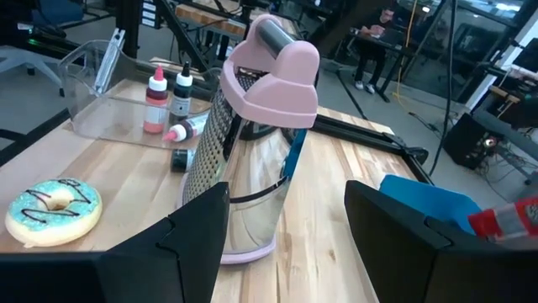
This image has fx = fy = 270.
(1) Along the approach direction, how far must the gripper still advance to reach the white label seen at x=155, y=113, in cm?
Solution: 31.4 cm
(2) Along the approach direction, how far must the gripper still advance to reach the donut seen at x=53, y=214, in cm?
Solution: 14.0 cm
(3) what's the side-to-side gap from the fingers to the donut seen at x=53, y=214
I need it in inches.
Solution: 9.1 in left
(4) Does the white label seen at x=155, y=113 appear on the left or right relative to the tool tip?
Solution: left
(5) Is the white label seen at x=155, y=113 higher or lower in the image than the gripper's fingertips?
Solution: higher
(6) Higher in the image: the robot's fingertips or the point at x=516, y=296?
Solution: the robot's fingertips
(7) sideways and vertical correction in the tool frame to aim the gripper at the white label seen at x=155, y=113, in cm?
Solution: 18.3 cm left; 3.9 cm down
